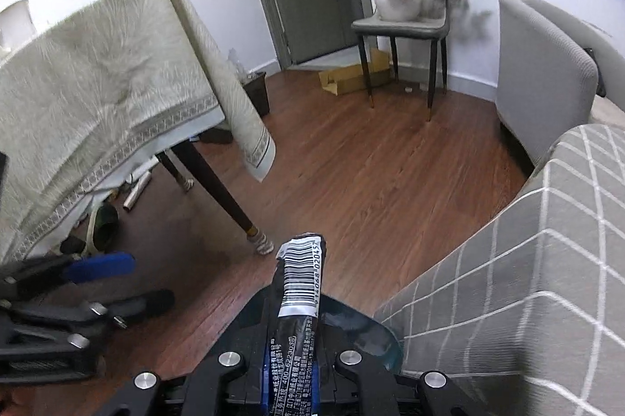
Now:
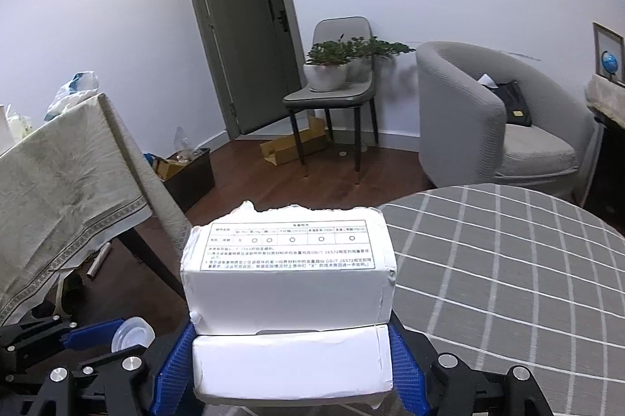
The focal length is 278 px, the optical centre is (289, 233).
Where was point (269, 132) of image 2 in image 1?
[325, 63]
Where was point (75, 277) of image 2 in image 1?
[110, 209]
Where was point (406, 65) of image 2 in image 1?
[479, 10]
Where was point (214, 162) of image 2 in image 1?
[268, 88]
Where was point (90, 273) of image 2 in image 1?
[126, 204]
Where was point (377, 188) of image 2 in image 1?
[448, 129]
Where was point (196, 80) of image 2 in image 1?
[245, 7]
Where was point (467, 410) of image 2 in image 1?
on the gripper
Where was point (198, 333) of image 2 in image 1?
moved
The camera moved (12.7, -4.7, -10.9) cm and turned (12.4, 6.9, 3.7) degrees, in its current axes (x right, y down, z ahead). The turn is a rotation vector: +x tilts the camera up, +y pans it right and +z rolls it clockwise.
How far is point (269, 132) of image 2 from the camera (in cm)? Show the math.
Same point in image 1: (325, 63)
Lens distortion: too large to triangulate
Estimated depth: about 222.9 cm
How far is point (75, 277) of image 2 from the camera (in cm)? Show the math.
Same point in image 1: (110, 209)
Lens distortion: too large to triangulate
Estimated depth: about 106.0 cm
